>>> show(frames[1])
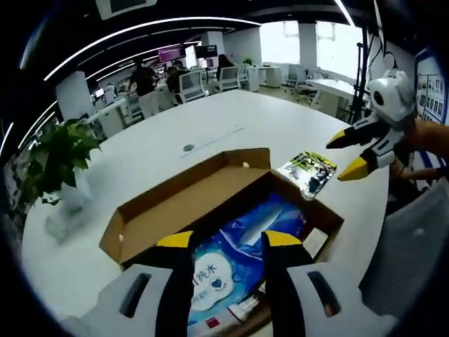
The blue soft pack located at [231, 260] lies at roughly 7 in from the camera.
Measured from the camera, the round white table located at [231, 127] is 23 in away.
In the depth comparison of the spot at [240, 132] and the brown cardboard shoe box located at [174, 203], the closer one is the brown cardboard shoe box located at [174, 203].
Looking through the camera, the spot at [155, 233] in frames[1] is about 7 in away.
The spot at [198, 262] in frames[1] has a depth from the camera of 7 in.
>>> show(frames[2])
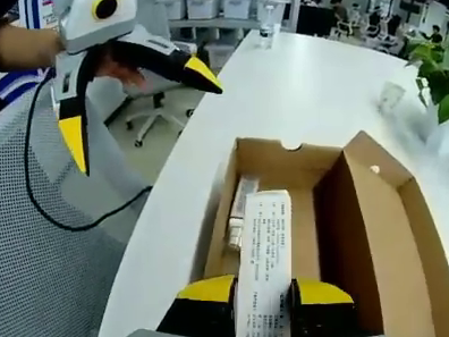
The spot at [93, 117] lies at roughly 12 in from the camera.
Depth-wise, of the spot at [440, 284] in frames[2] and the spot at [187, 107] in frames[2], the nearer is the spot at [440, 284] in frames[2].
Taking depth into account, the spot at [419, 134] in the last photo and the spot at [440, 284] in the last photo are 19 in apart.
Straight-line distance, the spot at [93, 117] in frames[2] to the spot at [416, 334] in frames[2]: 19 in.
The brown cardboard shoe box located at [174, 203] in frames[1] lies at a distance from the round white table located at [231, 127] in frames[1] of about 16 in.
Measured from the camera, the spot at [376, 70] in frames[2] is 36 in away.
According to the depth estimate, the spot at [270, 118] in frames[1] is 24 in from the camera.
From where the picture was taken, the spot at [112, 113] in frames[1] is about 80 in away.
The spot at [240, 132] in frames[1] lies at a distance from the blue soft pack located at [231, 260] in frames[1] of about 17 in.
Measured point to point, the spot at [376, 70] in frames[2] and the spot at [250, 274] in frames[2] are 46 in apart.
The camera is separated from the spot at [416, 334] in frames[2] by 6 in.
